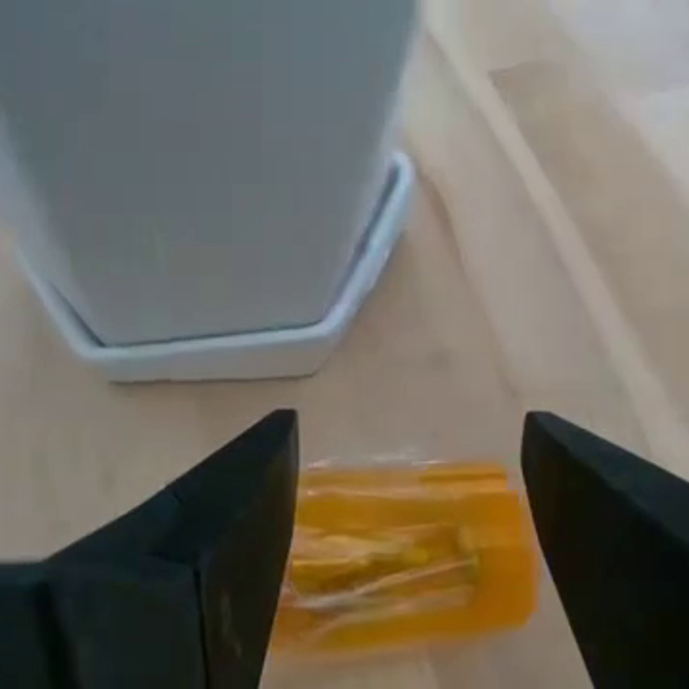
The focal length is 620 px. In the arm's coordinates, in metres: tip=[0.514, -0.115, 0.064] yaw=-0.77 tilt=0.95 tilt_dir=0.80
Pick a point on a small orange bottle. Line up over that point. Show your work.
Small orange bottle: at (410, 546)
Spot straight below the gripper: (402, 498)
Gap right in the image ≈ 0.002 m
Gap up in the image ≈ -0.009 m
Image right, in the arm's axes = (cos(yaw), sin(yaw)) = (cos(-0.77), sin(-0.77)) = (0.718, -0.696)
Image up, in the arm's axes = (-sin(yaw), cos(yaw)) = (0.696, 0.718)
Move = gap right × image right + gap up × image up = 0.002 × (0.718, -0.696) + (-0.009) × (0.696, 0.718) = (-0.005, -0.008) m
Goal = tip + move = (0.514, -0.115) + (-0.005, -0.008) = (0.509, -0.123) m
Distance to move = √((-0.005)² + (-0.008)²) = 0.009 m
Already lined up (within 0.02 m)? 0.009 < 0.02, so yes
